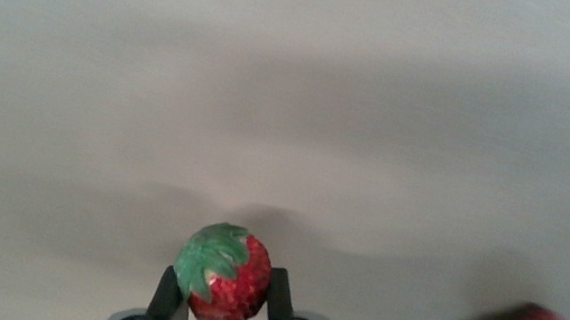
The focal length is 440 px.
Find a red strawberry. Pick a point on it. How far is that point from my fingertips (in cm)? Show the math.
Where the fingertips would meet: at (228, 293), depth ≈ 16.4 cm
Red strawberry: at (223, 268), depth ≈ 13.5 cm
Forward = object depth - fingertip depth = 13.5 - 16.4 = -2.9 cm
Right of the fingertips ≈ 0.0 cm
Down from the fingertips ≈ -1.8 cm
Distance = sqrt(forward^2 + right^2 + down^2) = sqrt((-2.9)^2 + 0.0^2 + (-1.8)^2) = 3.4 cm
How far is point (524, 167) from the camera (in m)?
0.17
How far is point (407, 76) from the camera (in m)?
0.16
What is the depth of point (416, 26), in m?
0.15
